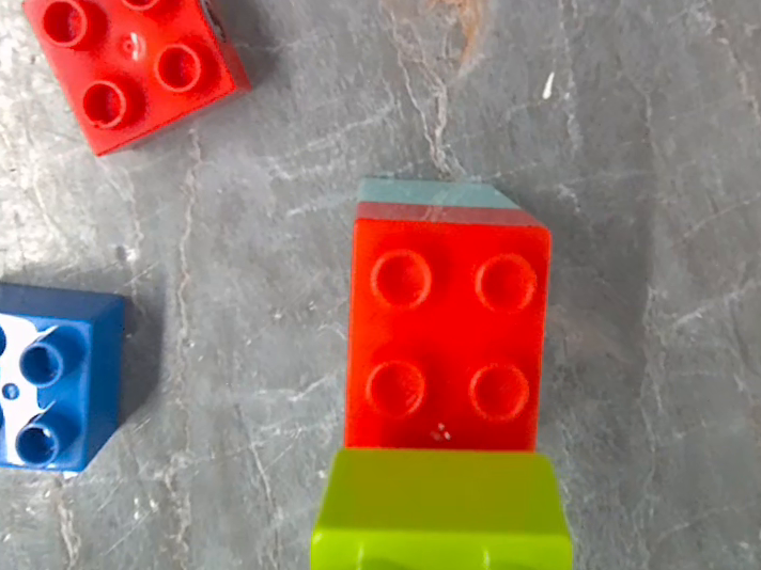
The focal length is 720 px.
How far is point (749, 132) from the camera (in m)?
0.173
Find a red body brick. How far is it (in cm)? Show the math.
Position in the image: (447, 333)
Edges: (349, 324), (544, 334)
Size in the image = sqrt((544 - 349)**2 + (334 - 324)**2) = 195 px
Actual size ~ 3.1 cm
Depth = focal length * actual size / size in the image = 720 * 3.1 / 195 = 11.4 cm
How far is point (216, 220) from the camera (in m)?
0.167
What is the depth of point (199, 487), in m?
0.175
